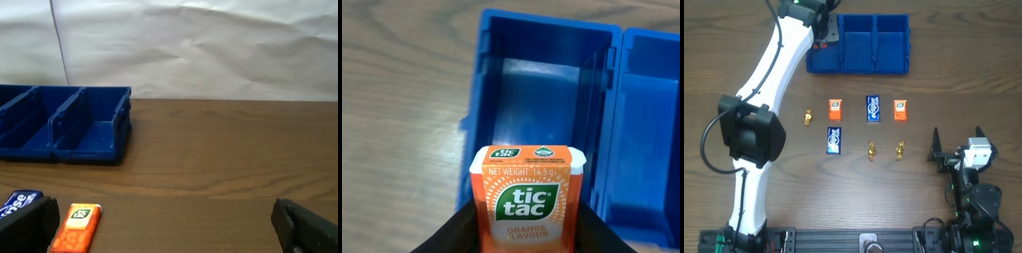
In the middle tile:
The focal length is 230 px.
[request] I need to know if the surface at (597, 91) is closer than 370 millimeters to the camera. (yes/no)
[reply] Yes.
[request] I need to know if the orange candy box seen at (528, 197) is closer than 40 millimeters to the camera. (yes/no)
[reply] No.
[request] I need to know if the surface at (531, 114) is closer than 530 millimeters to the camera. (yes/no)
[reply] Yes.
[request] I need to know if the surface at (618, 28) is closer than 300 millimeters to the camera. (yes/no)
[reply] Yes.
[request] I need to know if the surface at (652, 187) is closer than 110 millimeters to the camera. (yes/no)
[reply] No.
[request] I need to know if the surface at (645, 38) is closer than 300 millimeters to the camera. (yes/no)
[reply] Yes.
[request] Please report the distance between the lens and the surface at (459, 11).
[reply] 246 millimeters.
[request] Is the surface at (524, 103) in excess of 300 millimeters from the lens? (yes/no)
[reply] No.
